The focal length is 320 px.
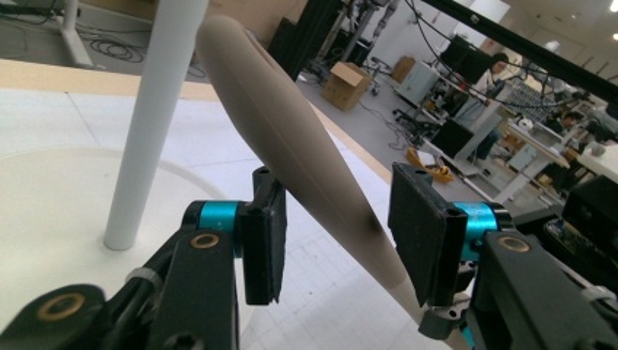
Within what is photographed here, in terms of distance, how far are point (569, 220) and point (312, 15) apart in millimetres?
1384

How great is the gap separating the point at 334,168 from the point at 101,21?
2509 millimetres

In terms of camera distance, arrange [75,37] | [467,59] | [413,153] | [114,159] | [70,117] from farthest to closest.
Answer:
[467,59] > [413,153] > [75,37] > [70,117] > [114,159]

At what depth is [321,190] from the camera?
0.102m

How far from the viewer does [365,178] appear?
1.709 ft

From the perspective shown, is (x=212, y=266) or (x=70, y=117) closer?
(x=212, y=266)

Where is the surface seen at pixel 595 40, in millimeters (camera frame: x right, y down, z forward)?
(3259, -1537, 3585)

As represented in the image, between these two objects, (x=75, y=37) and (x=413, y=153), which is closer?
(x=75, y=37)

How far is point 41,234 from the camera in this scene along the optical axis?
0.639ft

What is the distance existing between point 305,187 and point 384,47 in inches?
179.10

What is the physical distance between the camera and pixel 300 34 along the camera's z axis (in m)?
1.403

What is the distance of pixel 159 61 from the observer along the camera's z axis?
148mm

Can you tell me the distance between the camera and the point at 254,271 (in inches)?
3.06

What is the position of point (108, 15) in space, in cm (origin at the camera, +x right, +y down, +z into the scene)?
(-134.7, -107.3, 210.7)

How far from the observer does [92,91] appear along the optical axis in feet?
1.147

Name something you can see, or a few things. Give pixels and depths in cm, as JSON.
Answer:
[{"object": "spatula", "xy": [292, 137], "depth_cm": 9.3}]

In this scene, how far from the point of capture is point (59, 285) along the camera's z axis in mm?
178

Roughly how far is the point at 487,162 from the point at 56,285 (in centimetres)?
459.4
